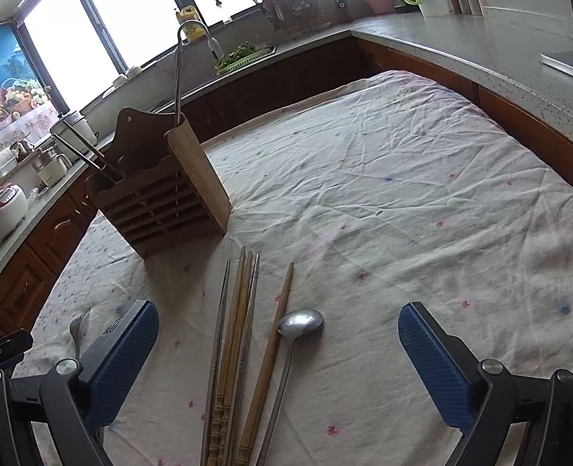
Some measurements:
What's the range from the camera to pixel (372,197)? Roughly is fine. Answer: 12 inches.
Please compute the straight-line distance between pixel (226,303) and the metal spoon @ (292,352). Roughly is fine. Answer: Somewhere around 4 inches.
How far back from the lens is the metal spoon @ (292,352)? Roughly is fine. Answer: Around 8 inches.
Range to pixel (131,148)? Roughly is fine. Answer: Its depth is about 14 inches.
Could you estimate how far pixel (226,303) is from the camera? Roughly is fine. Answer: Looks like 11 inches.
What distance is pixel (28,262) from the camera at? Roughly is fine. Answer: Pixel (28,262) sits about 35 inches away.
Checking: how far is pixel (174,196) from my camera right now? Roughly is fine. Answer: About 13 inches from the camera.
